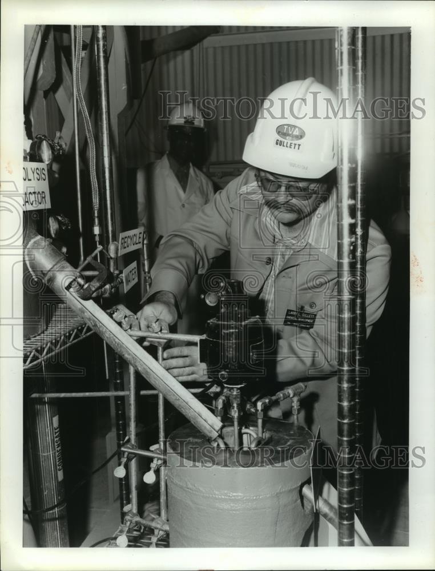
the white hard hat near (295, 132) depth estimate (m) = 2.1
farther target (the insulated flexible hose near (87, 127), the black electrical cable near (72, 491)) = black electrical cable
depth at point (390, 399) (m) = 2.9
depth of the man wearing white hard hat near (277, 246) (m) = 2.4
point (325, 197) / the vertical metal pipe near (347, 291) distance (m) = 0.7
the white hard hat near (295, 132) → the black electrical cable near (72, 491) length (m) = 1.2
